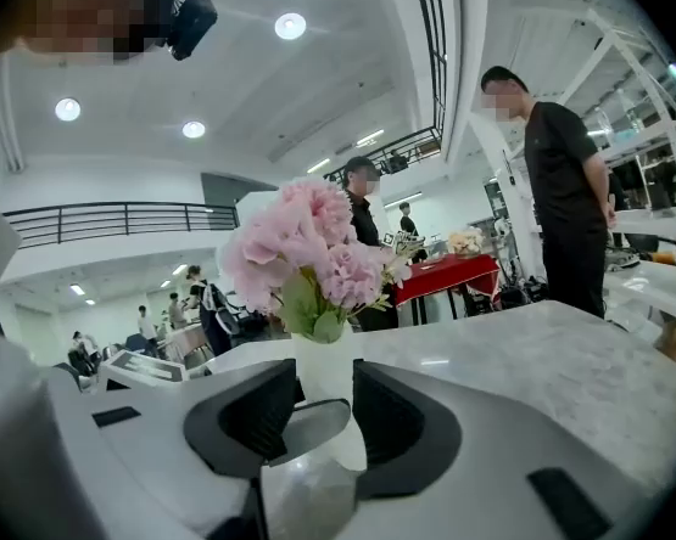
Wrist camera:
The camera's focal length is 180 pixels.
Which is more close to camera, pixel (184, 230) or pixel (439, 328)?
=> That would be pixel (439, 328).
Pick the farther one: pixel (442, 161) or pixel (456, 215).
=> That's pixel (456, 215).
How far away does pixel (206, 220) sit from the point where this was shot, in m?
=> Roughly 4.2 m from the viewpoint.
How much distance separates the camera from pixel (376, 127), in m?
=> Its depth is about 6.2 m.
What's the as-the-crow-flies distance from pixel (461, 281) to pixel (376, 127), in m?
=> The distance is about 7.7 m.
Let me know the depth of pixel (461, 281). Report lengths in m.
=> Approximately 1.2 m.
